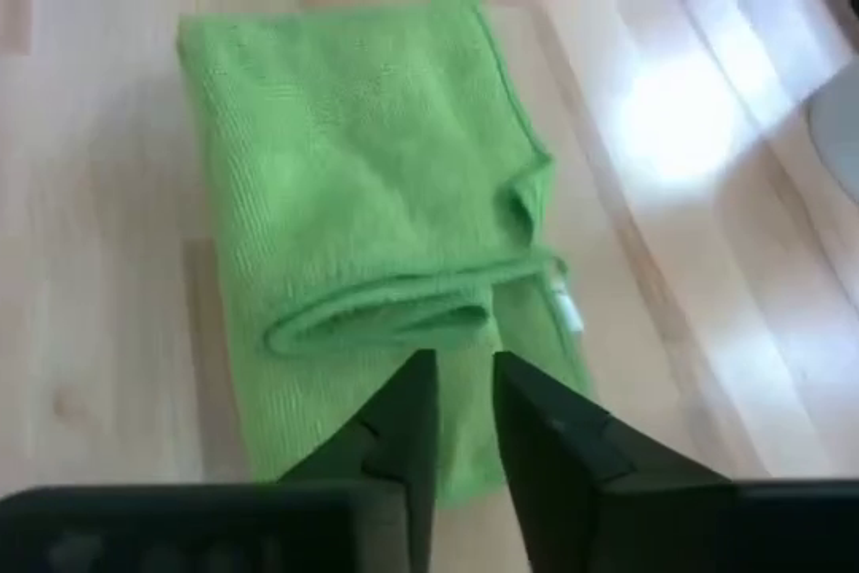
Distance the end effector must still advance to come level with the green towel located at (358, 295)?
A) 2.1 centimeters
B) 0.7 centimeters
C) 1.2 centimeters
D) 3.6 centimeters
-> D
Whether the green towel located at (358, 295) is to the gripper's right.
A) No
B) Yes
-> A
